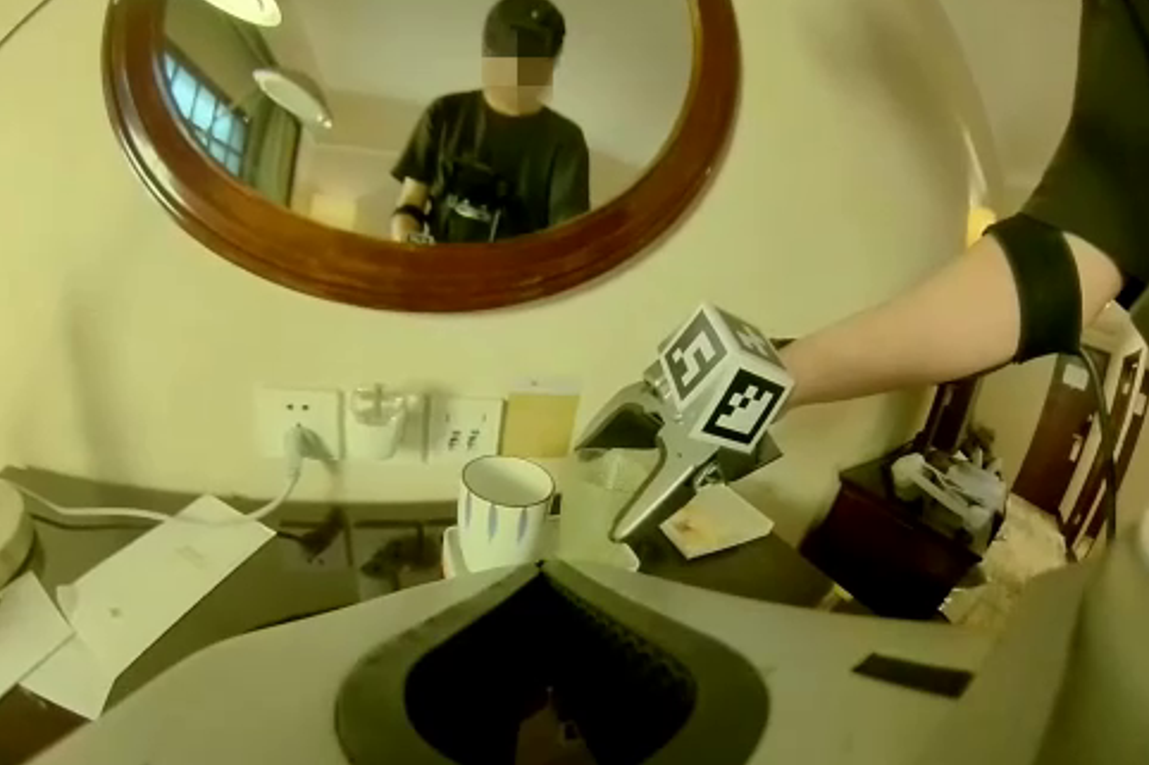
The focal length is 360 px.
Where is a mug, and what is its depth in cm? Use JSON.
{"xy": [501, 508], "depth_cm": 26.1}
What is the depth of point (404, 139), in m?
0.315
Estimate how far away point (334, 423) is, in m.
0.376
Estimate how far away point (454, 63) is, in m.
0.303
